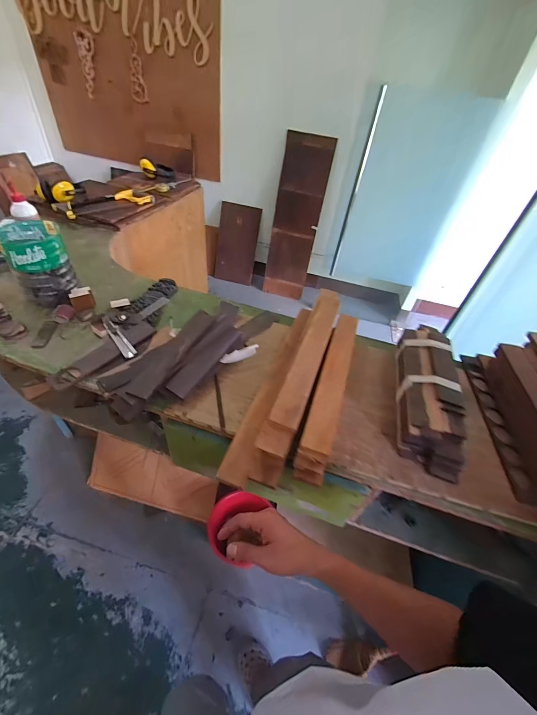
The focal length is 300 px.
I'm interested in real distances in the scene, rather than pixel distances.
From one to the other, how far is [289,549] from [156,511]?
1230 millimetres

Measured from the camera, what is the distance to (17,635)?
1106mm

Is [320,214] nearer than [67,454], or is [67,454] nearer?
[67,454]

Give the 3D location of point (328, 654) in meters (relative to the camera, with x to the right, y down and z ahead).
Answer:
(0.223, 1.099, 1.096)

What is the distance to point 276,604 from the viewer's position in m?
1.263

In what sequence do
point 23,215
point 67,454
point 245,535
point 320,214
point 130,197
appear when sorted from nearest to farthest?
point 245,535
point 23,215
point 130,197
point 67,454
point 320,214

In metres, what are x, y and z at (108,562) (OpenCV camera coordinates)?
(-0.695, 0.887, 1.284)

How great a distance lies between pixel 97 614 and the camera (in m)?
1.170

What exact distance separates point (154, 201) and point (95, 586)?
1.712 m

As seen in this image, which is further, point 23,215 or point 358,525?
point 23,215

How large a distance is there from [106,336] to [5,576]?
4.071 feet

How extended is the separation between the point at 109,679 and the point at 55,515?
682 millimetres

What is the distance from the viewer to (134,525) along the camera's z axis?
4.478ft

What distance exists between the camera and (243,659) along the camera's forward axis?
107.6 cm

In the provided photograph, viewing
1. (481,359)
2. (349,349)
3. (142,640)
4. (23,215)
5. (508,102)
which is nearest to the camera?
(349,349)

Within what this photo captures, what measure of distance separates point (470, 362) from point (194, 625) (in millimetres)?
1397

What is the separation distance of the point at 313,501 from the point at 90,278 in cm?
96.2

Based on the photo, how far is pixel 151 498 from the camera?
4.629 ft

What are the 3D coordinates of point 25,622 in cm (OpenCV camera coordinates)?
(-92.9, 101.3, 113.4)

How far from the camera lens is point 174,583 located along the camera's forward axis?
124.3 centimetres

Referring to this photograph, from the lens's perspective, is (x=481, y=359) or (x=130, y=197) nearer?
(x=481, y=359)

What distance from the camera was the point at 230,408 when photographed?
25.87 inches

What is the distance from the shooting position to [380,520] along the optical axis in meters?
0.745
